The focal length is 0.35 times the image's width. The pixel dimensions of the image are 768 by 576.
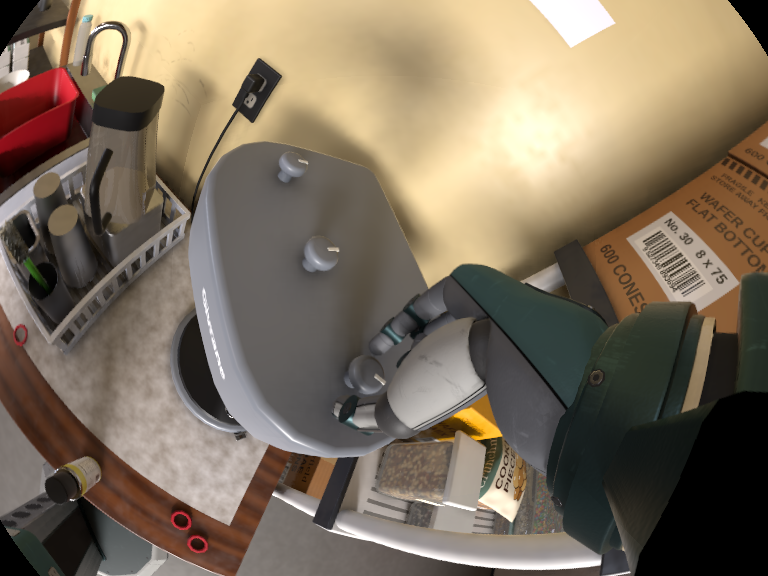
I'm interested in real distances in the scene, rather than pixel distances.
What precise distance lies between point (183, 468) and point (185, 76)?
827mm

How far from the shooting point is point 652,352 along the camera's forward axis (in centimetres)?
3.0

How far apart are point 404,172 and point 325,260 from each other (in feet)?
0.987

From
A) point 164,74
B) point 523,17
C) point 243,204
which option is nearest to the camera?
point 243,204

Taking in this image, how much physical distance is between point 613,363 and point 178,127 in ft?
2.611

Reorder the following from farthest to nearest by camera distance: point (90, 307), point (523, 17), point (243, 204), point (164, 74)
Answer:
point (164, 74), point (90, 307), point (523, 17), point (243, 204)

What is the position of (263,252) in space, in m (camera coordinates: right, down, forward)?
(-0.084, -0.025, 0.174)

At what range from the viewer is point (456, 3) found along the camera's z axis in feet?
0.706

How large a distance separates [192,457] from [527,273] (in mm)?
753

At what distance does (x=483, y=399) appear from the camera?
386mm

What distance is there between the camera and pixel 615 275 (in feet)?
0.917

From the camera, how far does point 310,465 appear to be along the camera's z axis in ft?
1.898

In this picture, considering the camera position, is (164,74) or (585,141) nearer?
(585,141)

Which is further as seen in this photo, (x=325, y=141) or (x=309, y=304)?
(x=325, y=141)

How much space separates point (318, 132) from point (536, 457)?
49.5cm

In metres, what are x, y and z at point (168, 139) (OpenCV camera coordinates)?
(-0.563, -0.388, 0.471)

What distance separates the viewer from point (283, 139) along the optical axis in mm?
426

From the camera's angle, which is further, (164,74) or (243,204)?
(164,74)

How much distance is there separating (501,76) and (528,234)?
26.5 centimetres

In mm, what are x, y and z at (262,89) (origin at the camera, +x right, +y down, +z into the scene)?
(-218, -356, 359)

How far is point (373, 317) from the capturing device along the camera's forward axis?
0.734 ft

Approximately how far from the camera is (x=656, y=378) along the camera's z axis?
0.087 ft

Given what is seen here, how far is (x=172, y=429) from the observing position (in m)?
0.364
